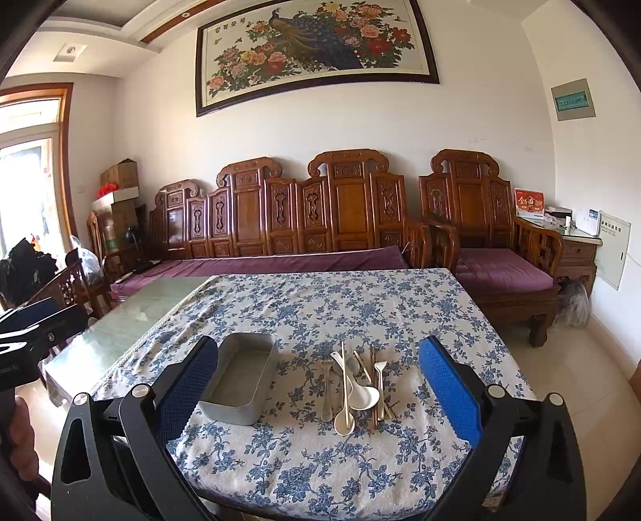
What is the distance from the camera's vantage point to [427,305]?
25.54 inches

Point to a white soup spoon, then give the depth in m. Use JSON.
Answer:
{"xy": [363, 395], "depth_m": 0.388}

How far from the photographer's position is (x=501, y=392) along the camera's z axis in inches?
2.40

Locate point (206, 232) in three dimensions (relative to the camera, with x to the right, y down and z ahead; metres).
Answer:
(-0.862, -0.291, 1.737)

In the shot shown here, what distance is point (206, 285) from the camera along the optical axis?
0.94 m

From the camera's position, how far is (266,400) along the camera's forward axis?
404 mm

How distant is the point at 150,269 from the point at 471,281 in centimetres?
211.0

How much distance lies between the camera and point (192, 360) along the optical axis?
0.09 m

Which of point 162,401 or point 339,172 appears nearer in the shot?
point 162,401

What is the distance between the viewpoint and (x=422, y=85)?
120.3 centimetres

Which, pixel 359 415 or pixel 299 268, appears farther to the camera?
pixel 299 268

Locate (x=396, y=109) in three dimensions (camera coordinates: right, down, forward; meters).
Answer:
(0.507, -1.059, 1.312)

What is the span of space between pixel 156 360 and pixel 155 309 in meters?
0.34

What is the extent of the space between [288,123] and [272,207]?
2.003 ft

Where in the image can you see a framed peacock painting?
[317, 48]

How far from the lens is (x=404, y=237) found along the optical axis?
1465 millimetres

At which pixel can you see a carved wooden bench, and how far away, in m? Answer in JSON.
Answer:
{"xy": [321, 225], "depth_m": 1.565}

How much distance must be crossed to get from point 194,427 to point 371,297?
1.938 ft

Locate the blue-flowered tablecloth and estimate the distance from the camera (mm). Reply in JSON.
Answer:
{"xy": [361, 305], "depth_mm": 700}

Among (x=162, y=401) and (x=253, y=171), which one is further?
(x=253, y=171)

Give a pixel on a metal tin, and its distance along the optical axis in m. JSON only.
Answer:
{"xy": [240, 379], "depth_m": 0.456}

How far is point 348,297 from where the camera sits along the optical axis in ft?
2.45
